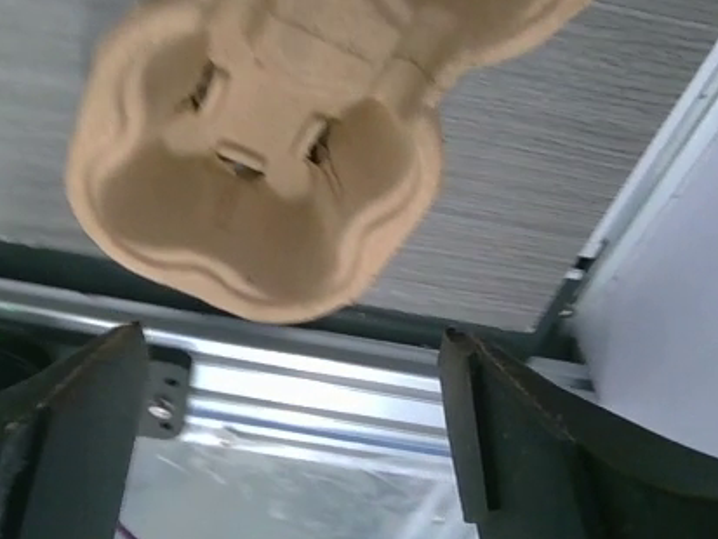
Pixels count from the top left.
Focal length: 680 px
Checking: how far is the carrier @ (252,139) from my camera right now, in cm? 24.2 centimetres.
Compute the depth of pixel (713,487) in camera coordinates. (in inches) 2.5 inches.
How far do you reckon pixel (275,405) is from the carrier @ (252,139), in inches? 7.0 inches.
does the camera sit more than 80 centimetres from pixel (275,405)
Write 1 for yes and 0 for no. 0
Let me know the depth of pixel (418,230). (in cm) 29.0 centimetres.
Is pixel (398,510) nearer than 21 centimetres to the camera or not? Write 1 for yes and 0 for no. 0
